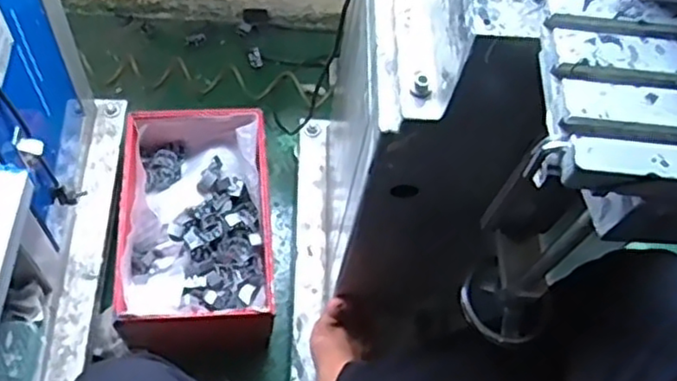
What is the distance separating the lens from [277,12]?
1445mm

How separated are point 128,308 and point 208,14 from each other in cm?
68.8

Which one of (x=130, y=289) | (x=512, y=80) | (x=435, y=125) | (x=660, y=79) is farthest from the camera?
(x=130, y=289)

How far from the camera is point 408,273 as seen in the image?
1.01 m

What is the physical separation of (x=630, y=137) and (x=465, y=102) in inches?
8.37

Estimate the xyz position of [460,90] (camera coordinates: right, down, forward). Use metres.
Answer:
(0.097, -0.081, 0.542)

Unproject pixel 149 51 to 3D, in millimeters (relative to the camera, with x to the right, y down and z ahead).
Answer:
(-404, -296, 1394)

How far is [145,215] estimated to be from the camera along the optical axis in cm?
113.3

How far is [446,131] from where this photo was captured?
599 mm

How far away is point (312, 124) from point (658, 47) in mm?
897

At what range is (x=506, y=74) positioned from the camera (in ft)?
1.69

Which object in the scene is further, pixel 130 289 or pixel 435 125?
pixel 130 289

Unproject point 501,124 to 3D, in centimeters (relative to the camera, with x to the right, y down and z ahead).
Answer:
(13.8, -5.7, 58.2)

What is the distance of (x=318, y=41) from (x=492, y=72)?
1009 millimetres

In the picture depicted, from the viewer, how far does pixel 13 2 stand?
2.569 feet

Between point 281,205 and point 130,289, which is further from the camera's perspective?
point 281,205

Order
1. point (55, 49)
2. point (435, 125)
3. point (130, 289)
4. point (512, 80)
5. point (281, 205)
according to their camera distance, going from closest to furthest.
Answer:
point (512, 80) → point (435, 125) → point (55, 49) → point (130, 289) → point (281, 205)

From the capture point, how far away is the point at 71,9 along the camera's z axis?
1.44 meters

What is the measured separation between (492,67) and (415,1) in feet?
0.52

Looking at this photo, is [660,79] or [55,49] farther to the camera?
[55,49]

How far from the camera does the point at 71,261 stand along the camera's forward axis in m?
1.07

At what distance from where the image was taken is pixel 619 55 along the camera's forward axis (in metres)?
0.37

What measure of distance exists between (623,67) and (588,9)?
4.3 cm
